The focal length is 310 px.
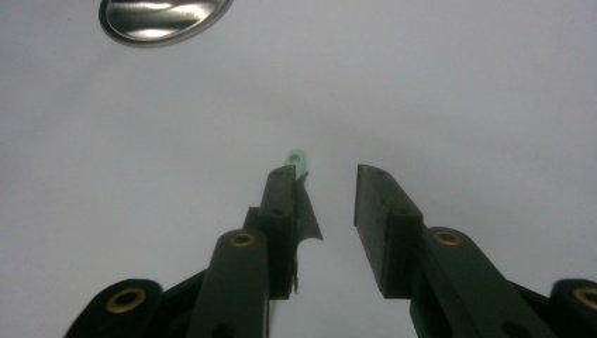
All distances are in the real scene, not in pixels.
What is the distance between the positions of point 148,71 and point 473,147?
284 mm

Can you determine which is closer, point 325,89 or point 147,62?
point 325,89

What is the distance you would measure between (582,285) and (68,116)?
33.9cm

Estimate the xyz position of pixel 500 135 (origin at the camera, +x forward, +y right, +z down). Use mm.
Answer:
(226, 151, -24)

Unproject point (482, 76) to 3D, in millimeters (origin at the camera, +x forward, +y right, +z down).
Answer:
(250, 152, -76)

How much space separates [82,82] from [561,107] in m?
0.407

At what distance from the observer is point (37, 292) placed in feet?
0.681

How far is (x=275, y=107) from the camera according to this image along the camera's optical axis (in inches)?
9.97

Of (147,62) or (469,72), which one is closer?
(469,72)

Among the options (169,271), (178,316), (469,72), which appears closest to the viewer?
(178,316)

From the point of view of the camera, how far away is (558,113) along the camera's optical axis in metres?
0.230

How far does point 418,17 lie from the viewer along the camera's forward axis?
28.3 centimetres

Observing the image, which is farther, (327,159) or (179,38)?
(179,38)

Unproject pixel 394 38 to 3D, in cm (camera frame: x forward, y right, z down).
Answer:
(27.5, 8.7, -11.7)

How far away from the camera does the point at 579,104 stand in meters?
0.232

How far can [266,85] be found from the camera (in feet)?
0.866

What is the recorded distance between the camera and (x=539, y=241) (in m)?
0.192

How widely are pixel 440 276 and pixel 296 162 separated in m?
0.171

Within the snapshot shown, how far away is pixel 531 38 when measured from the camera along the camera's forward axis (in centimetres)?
26.3

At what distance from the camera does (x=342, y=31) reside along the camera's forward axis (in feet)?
0.931

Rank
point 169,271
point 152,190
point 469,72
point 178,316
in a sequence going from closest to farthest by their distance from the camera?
point 178,316 < point 169,271 < point 152,190 < point 469,72

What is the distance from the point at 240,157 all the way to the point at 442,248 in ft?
0.613

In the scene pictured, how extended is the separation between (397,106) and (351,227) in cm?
10.6
